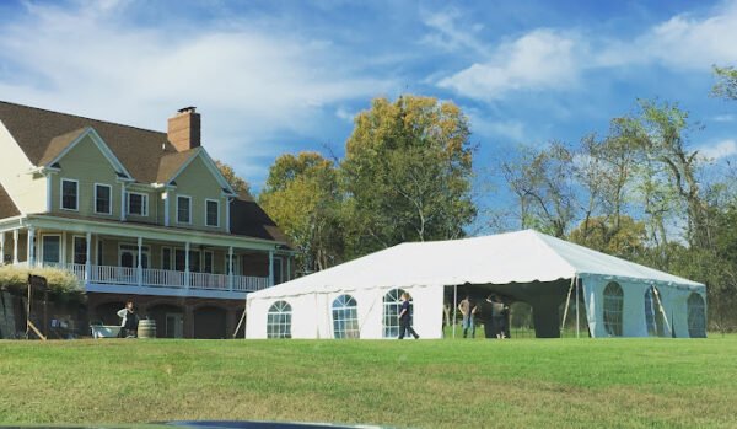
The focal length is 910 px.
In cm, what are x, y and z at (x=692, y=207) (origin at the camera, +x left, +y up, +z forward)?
(-1940, 44, 5438)

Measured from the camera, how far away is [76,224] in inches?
1433

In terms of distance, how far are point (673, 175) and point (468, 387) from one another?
149 ft

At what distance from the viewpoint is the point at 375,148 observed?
57.2m

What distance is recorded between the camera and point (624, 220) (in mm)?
58156

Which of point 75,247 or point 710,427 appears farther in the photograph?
point 75,247

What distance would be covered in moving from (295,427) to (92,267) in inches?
1362

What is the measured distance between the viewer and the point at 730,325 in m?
47.8

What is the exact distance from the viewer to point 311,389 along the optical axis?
11703 mm

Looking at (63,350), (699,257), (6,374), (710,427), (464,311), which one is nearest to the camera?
(710,427)

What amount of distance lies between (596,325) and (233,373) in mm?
17860

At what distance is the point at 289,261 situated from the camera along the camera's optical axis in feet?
158

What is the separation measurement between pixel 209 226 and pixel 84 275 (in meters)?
8.42

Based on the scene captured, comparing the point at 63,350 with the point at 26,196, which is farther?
the point at 26,196

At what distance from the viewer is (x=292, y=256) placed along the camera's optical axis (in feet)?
160

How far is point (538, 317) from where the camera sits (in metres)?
33.1

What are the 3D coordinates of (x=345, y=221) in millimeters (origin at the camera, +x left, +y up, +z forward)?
(1347, -437, 53781)

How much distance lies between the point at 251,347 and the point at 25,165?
2359 centimetres

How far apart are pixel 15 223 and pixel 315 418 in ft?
96.1

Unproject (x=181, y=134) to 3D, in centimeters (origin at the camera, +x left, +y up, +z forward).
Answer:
(931, 397, 4509)

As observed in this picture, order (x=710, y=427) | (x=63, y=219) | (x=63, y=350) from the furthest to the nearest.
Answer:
(x=63, y=219), (x=63, y=350), (x=710, y=427)

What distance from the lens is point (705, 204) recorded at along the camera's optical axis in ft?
181

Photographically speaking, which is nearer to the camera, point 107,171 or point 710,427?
point 710,427
